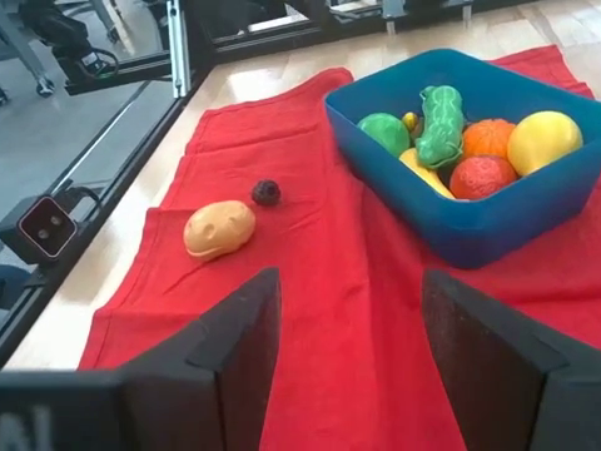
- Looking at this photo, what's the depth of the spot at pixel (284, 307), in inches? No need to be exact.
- 11 inches
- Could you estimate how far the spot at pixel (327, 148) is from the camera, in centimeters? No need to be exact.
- 39 centimeters
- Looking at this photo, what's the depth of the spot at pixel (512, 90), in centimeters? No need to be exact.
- 32 centimeters
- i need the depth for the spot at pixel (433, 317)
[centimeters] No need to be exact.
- 10 centimeters
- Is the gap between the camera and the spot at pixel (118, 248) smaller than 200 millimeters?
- nope
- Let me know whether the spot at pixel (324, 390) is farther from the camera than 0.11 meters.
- yep
